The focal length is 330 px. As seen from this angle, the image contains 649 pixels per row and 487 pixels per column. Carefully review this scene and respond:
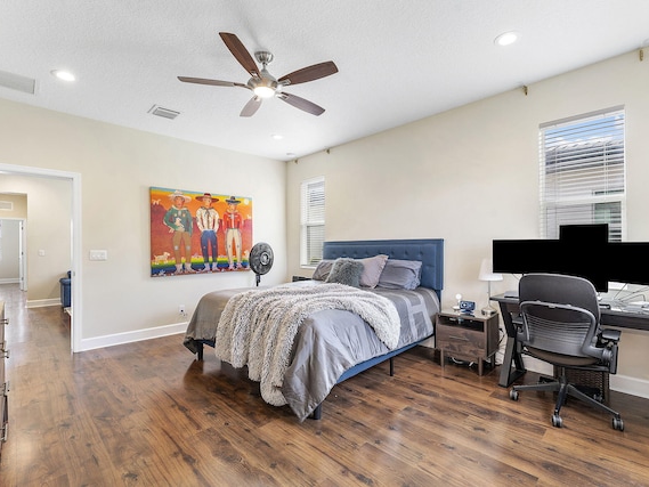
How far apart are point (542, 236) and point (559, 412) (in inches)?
59.2

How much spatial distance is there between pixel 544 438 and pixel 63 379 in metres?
3.87

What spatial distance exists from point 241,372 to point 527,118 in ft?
11.9

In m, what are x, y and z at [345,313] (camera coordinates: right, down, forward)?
(0.16, 0.53, 2.53)

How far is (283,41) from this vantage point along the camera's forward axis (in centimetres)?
243

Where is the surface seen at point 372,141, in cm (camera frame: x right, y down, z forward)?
(66, -139, 448)

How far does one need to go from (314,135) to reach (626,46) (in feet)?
10.5

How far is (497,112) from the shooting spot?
10.7 ft

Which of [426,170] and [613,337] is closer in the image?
[613,337]

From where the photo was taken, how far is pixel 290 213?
19.2ft

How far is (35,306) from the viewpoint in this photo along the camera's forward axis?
6972 mm

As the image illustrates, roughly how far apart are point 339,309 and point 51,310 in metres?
6.64

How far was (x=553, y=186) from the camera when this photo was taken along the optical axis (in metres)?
2.92

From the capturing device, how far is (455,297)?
3.60 metres

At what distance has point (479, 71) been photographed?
9.16 feet

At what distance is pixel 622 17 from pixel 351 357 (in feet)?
9.68

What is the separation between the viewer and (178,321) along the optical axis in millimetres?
4686

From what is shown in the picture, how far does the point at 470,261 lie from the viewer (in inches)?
136

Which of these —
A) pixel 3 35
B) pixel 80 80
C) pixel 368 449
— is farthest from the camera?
pixel 80 80

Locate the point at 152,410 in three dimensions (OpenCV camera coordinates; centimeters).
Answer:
(-125, 121, 248)

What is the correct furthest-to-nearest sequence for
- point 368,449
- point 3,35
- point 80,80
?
point 80,80 → point 3,35 → point 368,449

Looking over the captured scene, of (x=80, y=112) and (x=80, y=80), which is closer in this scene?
(x=80, y=80)

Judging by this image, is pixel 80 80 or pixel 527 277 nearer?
pixel 527 277
